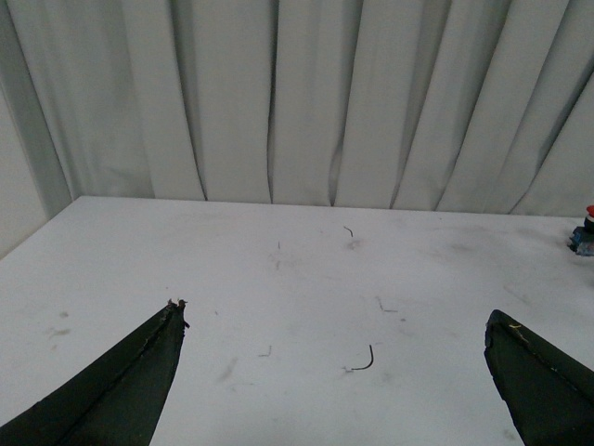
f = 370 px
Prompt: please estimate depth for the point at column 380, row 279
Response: I'd estimate 0.530 metres.

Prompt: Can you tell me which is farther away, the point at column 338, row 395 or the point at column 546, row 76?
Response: My answer is the point at column 546, row 76.

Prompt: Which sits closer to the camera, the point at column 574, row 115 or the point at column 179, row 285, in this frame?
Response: The point at column 179, row 285 is closest.

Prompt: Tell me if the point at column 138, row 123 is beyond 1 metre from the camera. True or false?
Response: False

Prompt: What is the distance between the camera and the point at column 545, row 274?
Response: That's 0.554 metres.

